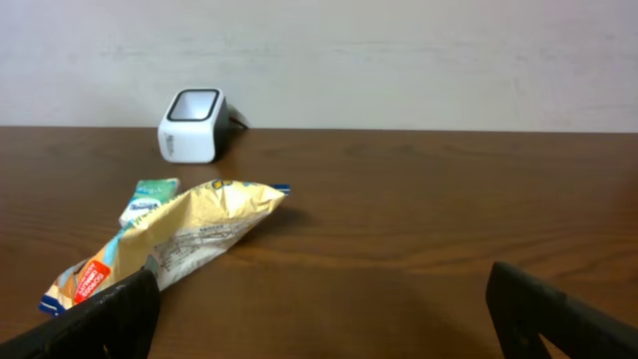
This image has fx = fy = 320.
Q1. Tell me how far the end effector's fingertips are from the snack bag located at (177, 235). Reply in plain English.
A1. The snack bag located at (177, 235) sits 8.8 inches from the gripper's fingertips.

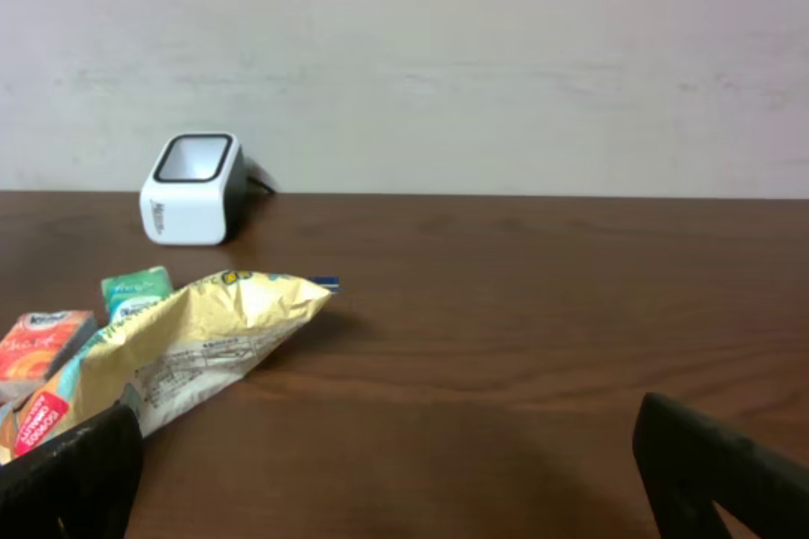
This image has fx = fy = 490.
Q2. Tell me how far the end effector's fingertips are from the snack packet located at (158, 361). Reply in plain English.
A2. The snack packet located at (158, 361) sits 8.8 inches from the gripper's fingertips.

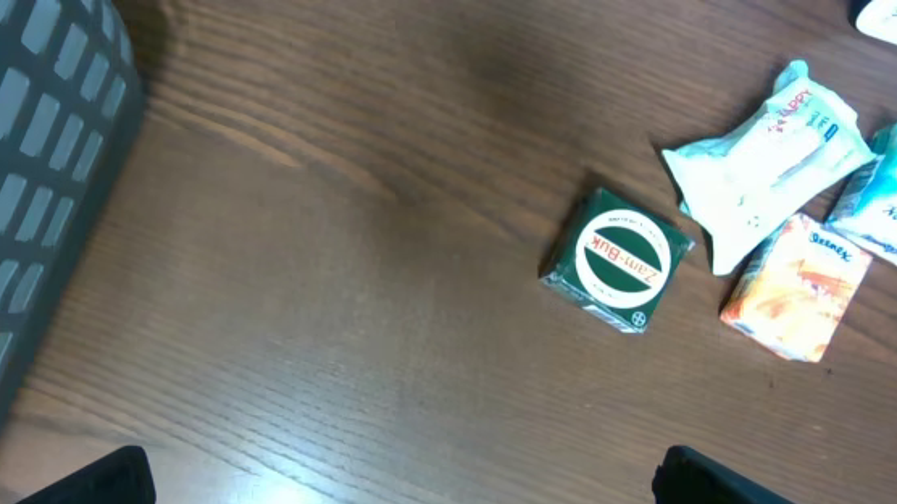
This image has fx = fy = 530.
Q3. Tell me how far the end effector's fingertips are from the grey basket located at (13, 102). Reply in plain English.
A3. The grey basket sits 8.1 inches from the gripper's fingertips.

